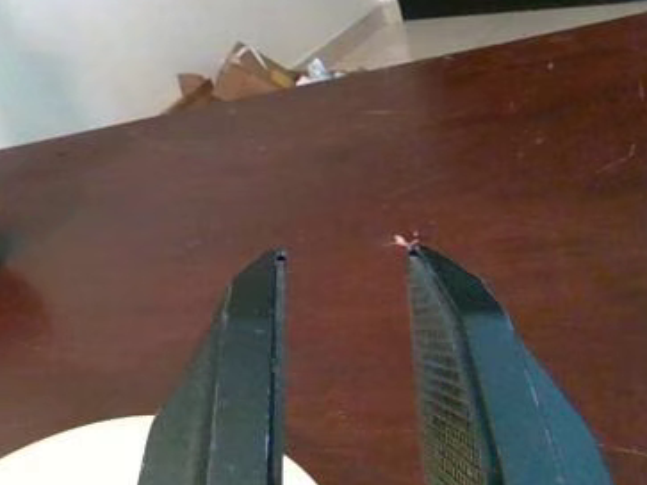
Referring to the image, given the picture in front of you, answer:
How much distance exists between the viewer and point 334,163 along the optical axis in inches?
19.13

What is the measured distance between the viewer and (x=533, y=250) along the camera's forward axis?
0.345 meters

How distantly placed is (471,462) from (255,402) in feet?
0.075

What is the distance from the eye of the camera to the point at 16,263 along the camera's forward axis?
496 millimetres

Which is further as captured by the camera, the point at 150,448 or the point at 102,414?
the point at 102,414

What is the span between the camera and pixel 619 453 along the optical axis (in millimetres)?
246

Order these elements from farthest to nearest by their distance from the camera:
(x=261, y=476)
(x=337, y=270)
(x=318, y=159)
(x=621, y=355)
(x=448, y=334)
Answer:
(x=318, y=159) → (x=337, y=270) → (x=621, y=355) → (x=448, y=334) → (x=261, y=476)

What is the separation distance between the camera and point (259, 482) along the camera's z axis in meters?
0.067

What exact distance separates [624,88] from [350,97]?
0.672ft

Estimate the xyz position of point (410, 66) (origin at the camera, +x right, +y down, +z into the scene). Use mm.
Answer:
(71, -145, 588)

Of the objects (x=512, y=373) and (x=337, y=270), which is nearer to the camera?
(x=512, y=373)

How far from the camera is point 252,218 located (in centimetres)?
45.3

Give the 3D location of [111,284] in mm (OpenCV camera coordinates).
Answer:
(-131, 25, 436)

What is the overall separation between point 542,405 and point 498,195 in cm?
32.6

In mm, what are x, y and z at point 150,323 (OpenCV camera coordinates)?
(-94, 43, 389)

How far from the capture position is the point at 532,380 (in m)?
0.082

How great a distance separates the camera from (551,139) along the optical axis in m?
0.427

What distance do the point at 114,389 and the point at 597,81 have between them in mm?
352

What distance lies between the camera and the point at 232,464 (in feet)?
0.224

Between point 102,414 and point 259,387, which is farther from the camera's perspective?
point 102,414

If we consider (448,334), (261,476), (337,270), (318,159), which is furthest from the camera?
(318,159)

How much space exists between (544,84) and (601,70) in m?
0.037

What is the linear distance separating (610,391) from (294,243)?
7.68 inches
